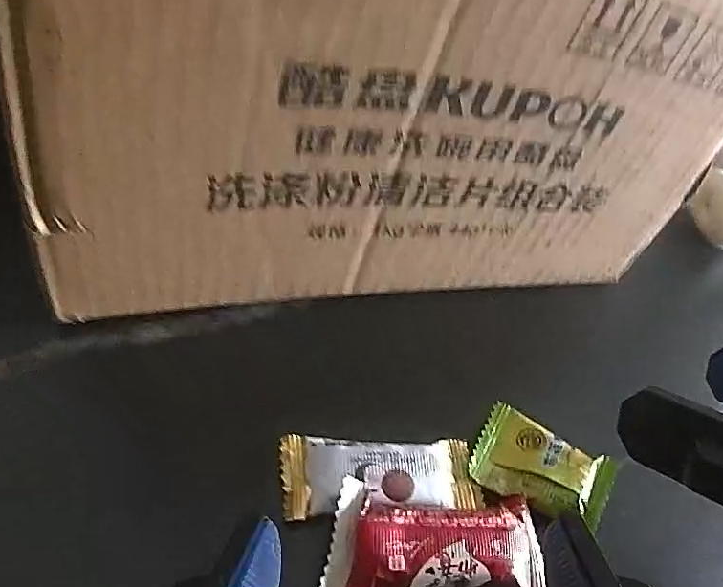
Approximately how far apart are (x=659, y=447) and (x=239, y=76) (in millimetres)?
129

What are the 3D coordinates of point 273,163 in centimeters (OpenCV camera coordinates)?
(-2.3, -3.5, 15.3)

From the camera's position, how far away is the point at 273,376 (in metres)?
0.188

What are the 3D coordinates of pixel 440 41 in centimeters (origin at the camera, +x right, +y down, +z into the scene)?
(1.8, -6.2, 13.3)

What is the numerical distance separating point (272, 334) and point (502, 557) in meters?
0.105

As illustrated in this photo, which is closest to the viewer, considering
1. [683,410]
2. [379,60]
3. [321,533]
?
[683,410]

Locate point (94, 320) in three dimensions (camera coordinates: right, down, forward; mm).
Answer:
(-92, 7, 187)

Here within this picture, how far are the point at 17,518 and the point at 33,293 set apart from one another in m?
0.083

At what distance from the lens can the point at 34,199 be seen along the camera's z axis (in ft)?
0.450

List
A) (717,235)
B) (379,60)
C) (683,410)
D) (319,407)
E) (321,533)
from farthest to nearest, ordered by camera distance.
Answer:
(717,235) > (319,407) > (321,533) > (379,60) > (683,410)

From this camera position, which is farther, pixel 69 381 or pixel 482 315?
pixel 482 315

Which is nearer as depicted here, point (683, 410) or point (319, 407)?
point (683, 410)

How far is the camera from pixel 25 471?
0.148m

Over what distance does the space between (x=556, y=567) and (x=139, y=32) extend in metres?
0.137

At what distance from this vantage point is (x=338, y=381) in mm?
191

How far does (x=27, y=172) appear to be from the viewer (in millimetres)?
130

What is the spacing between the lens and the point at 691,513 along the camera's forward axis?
0.183 metres

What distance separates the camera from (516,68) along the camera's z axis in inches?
5.67

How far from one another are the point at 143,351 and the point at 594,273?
183mm

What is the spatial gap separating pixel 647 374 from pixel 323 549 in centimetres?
15.6

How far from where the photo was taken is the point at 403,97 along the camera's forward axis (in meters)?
0.145

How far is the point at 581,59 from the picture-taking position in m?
0.145

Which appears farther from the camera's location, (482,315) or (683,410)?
(482,315)
